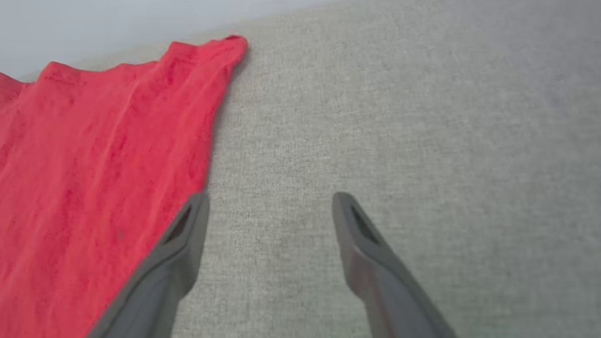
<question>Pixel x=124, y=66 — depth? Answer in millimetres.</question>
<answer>roughly 272 millimetres</answer>
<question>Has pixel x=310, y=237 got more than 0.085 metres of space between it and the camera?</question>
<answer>yes</answer>
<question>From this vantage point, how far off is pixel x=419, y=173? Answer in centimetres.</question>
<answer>roughly 16.5 centimetres</answer>
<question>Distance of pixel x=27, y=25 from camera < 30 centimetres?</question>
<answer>no</answer>
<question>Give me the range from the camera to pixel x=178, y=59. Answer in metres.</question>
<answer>roughly 0.245 metres</answer>
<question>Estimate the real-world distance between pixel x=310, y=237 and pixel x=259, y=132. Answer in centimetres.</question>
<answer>roughly 7.6 centimetres</answer>
